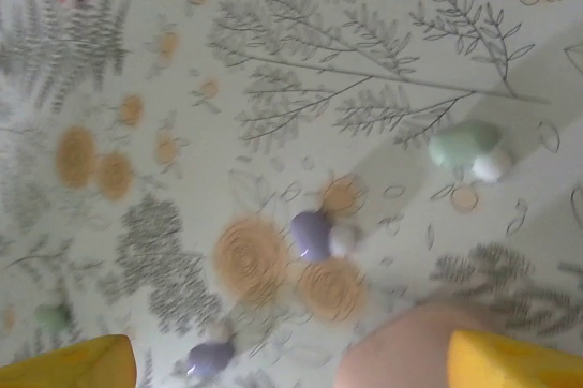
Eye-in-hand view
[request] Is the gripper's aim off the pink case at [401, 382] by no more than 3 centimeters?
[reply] no
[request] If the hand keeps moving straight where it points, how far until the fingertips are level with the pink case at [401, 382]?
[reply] 2.6 centimeters
